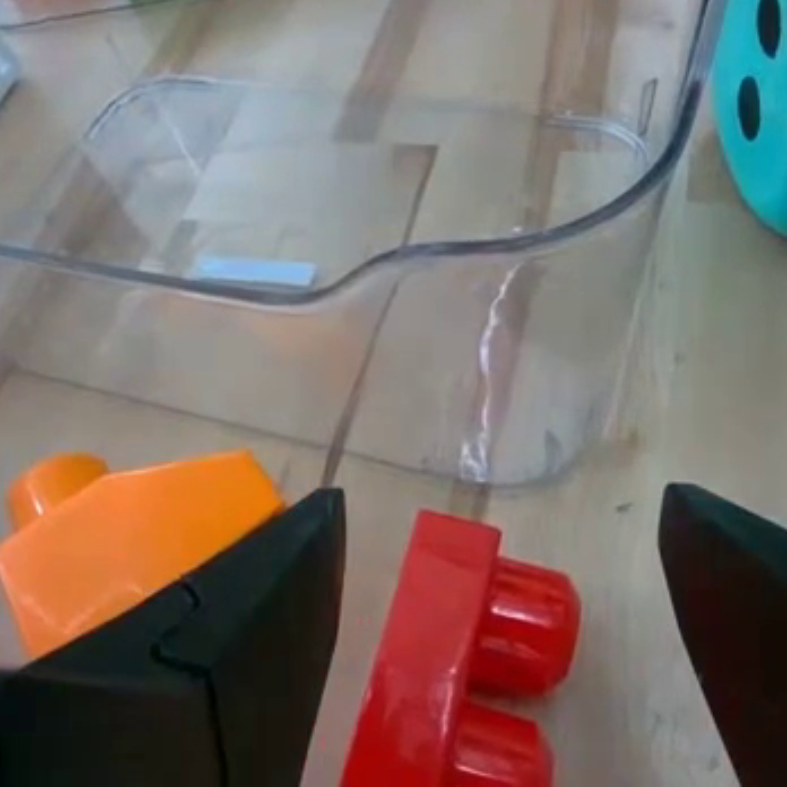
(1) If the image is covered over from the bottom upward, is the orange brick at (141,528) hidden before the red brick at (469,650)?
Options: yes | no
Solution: no
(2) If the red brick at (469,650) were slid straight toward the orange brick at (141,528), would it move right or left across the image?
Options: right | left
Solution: left
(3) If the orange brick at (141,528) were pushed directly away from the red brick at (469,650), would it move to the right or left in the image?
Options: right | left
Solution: left
